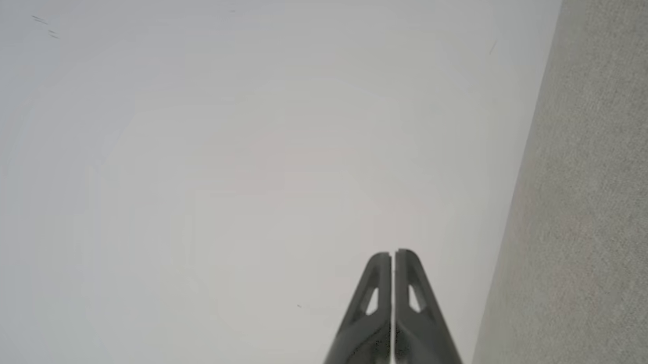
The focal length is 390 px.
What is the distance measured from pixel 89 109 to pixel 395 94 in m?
0.427

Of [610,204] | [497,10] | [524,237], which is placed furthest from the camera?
[497,10]

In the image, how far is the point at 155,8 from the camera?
53.5 centimetres

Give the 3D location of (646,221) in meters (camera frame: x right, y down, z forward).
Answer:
(0.166, 0.020, 0.176)

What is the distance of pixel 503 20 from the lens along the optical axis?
0.490 meters

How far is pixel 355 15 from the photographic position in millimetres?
522

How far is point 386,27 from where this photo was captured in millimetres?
522

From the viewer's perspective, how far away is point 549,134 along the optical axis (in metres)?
0.309

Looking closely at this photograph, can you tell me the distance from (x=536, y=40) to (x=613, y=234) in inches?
15.11

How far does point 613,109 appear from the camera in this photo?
0.214 m

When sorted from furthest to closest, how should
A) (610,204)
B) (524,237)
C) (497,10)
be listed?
(497,10) → (524,237) → (610,204)

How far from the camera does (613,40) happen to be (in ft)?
0.721

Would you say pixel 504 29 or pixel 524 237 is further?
pixel 504 29

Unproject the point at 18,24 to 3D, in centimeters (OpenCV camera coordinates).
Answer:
(-39.4, -20.4, 55.6)

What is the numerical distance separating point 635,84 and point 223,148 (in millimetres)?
505

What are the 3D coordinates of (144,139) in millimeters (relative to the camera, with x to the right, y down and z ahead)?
(-251, -60, 594)

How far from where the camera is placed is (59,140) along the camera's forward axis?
0.605m

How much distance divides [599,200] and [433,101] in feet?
1.151

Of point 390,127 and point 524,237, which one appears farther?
point 390,127

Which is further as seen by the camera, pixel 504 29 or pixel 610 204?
pixel 504 29

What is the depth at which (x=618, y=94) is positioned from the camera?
21.0 centimetres

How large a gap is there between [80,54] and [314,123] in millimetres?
322
